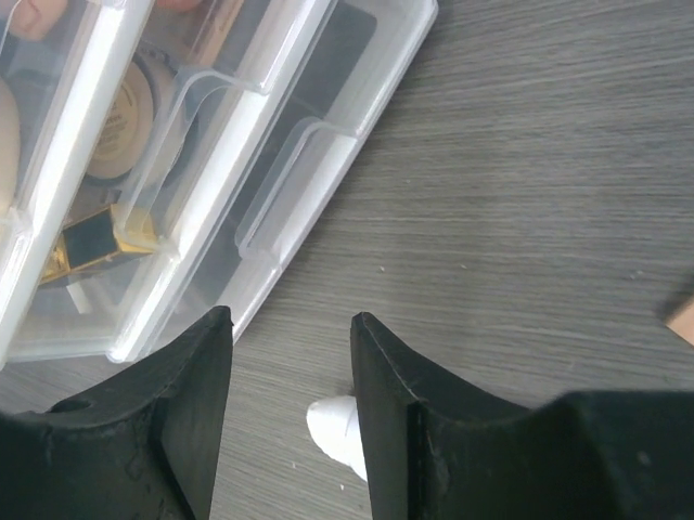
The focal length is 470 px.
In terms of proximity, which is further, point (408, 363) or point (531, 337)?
point (531, 337)

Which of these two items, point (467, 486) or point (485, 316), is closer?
point (467, 486)

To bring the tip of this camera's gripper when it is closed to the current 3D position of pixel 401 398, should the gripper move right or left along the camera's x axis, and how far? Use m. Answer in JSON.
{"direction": "right", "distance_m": 0.028}

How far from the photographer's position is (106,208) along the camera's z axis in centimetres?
18.4

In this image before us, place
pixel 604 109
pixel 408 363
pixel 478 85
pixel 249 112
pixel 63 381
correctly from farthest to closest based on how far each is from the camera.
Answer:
pixel 63 381 → pixel 478 85 → pixel 604 109 → pixel 249 112 → pixel 408 363

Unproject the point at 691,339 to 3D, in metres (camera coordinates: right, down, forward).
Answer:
(0.131, 0.031, 0.192)

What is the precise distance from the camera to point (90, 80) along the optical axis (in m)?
0.142

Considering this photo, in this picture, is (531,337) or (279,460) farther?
(279,460)

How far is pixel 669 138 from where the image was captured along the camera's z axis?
0.683ft

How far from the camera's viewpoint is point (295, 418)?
0.291 metres

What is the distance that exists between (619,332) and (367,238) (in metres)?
0.128

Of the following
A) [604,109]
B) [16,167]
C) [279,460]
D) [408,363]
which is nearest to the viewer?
[408,363]

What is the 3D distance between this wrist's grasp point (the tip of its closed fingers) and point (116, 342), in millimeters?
119

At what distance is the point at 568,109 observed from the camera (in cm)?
22.5

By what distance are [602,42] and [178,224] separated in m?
0.205

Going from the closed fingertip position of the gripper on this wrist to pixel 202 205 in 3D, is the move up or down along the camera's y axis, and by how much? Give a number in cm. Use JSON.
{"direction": "up", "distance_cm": 4.4}

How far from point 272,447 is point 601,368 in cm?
19.3

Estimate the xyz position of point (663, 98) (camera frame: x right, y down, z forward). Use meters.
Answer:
(0.131, -0.068, 0.210)

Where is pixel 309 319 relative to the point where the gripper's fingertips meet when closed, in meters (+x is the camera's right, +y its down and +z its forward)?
(-0.005, 0.016, 0.139)

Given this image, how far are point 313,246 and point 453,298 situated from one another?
8.9 centimetres

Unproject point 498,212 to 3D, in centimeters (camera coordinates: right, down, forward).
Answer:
(7.3, -2.3, 23.8)

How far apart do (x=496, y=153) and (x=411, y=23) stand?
2.93 inches

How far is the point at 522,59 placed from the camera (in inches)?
9.23

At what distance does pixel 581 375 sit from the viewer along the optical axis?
0.220 m

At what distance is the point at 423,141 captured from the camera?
0.256 meters

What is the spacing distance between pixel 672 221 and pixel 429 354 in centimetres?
12.1

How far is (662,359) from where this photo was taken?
208 mm
